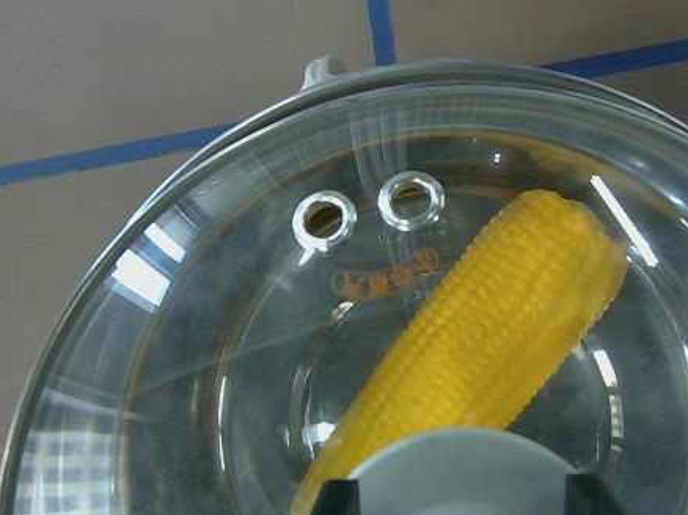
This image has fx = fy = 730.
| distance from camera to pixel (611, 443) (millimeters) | 279 |
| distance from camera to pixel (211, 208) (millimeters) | 229 |
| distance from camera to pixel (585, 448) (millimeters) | 279 |
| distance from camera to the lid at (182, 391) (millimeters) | 248 |
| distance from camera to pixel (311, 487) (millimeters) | 263 |
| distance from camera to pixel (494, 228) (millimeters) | 248 |
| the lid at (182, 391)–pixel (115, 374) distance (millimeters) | 26 |
